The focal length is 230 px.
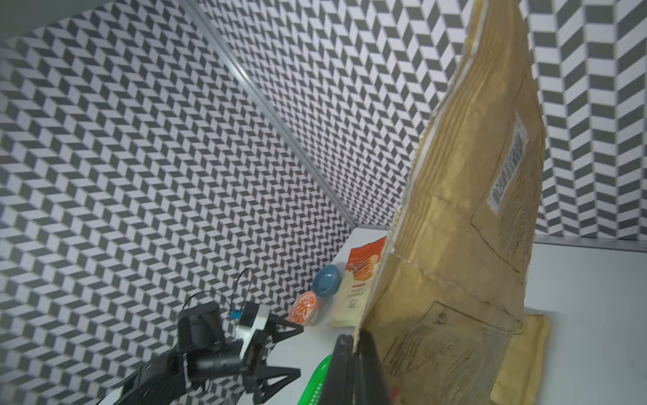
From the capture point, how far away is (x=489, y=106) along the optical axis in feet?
0.314

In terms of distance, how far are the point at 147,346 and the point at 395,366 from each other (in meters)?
0.805

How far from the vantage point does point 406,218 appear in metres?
0.085

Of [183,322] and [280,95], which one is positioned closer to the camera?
[183,322]

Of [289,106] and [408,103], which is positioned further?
[289,106]

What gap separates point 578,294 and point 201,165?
3.044 feet

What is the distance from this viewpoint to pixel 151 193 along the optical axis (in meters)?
0.615

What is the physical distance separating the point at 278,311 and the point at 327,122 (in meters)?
0.655

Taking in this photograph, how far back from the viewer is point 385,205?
0.746m

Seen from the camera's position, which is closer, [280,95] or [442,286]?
[442,286]

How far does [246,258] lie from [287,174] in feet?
1.054

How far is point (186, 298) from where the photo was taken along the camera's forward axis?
667mm

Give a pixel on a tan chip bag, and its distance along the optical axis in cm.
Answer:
[473, 210], 10.1 cm

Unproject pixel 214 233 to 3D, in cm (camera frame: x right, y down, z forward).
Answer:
(-39.0, 6.8, 71.3)

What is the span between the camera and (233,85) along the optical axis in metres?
0.736

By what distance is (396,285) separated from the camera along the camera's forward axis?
88 millimetres

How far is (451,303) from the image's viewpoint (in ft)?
0.335

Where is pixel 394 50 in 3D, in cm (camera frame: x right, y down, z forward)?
(10.1, -26.7, 40.3)
